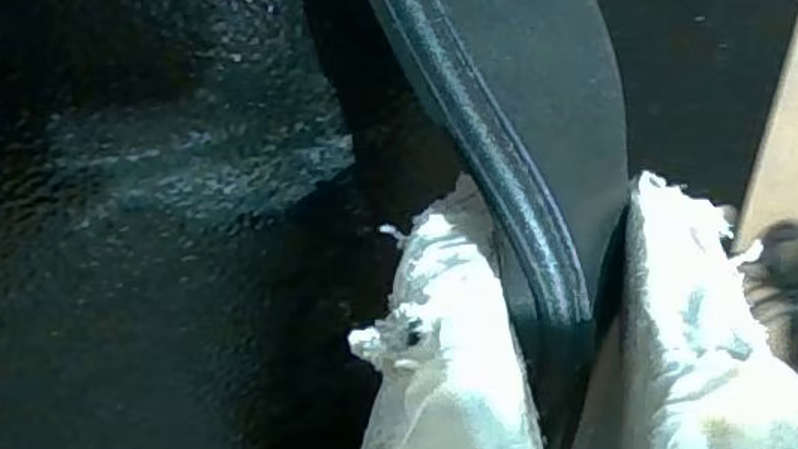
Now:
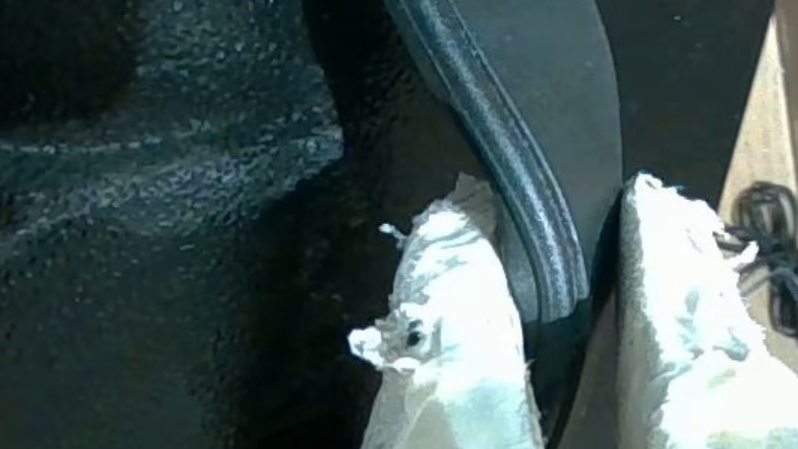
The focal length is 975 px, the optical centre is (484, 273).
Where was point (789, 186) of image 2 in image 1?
out of view
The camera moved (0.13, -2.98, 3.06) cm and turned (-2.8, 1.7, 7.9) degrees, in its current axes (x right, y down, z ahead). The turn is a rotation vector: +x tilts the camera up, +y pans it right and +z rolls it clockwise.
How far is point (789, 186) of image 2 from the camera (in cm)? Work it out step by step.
Same point in image 1: out of view, so can't triangulate
Estimated depth ≈ 51.3 cm
